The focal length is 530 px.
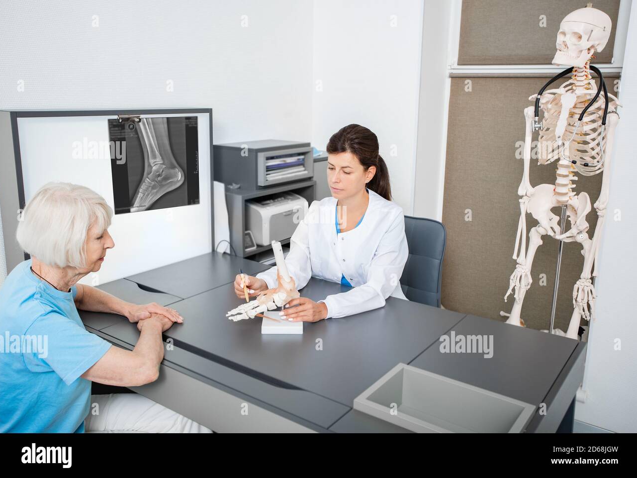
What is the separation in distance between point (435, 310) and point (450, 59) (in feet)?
6.41

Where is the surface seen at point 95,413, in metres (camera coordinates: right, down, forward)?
(-0.73, 0.57, 1.75)

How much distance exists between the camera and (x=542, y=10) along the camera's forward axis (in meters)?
3.00

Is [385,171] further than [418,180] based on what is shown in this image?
No

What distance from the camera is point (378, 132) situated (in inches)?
129

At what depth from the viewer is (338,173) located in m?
2.20

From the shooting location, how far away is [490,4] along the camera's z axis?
10.4 feet

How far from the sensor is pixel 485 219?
3.43 metres

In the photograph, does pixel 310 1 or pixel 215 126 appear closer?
pixel 215 126

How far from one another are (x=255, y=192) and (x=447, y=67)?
1548mm

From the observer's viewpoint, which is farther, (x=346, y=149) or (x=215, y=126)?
(x=215, y=126)

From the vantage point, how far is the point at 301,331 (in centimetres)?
183

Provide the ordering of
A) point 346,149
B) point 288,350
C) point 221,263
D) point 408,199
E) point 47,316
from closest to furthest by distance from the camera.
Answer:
point 47,316, point 288,350, point 346,149, point 221,263, point 408,199

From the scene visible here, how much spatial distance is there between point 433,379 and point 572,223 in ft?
4.58

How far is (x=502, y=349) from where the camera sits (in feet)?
5.60

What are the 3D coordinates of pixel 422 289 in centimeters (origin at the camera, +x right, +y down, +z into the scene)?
(49, 24, 252)

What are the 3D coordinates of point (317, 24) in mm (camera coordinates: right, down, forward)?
(-6, -1380, 3430)

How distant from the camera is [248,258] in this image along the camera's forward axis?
2893 mm

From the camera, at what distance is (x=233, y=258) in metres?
2.76

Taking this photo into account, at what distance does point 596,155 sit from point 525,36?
1.07 metres

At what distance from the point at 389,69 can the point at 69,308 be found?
2.30 meters

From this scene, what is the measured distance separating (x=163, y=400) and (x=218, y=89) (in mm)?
1743

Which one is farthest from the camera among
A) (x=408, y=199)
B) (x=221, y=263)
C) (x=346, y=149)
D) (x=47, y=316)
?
(x=408, y=199)
